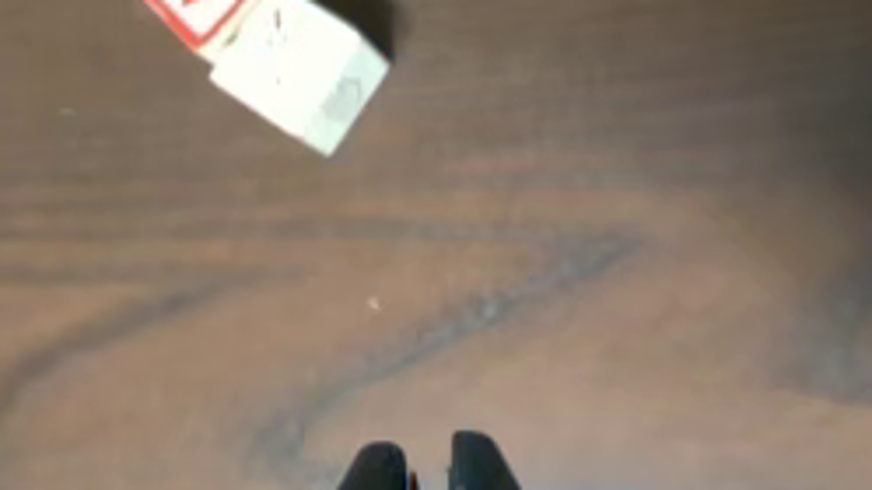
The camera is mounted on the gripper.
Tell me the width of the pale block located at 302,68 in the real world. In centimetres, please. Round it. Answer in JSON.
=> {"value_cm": 4}
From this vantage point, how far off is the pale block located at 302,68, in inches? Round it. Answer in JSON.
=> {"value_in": 11}
